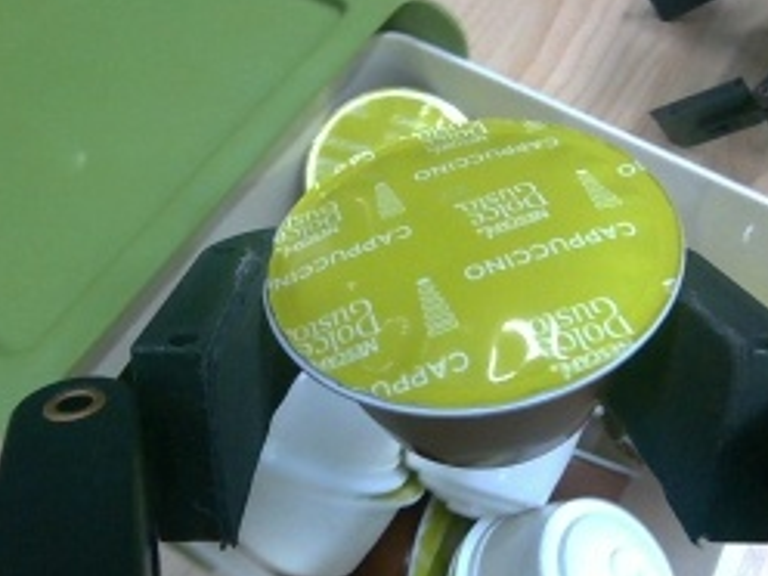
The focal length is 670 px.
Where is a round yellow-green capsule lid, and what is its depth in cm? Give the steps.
Location: (475, 274)
Opposite edges: (270, 266), (679, 266)
Apparent span = 679 − 270 = 409 px
Physical span ≈ 5.2 cm
Depth = focal length × physical span / apparent span = 670 × 5.2 / 409 = 8.5 cm
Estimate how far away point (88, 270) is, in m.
0.139
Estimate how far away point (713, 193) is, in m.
0.165
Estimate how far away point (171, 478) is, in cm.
7.4
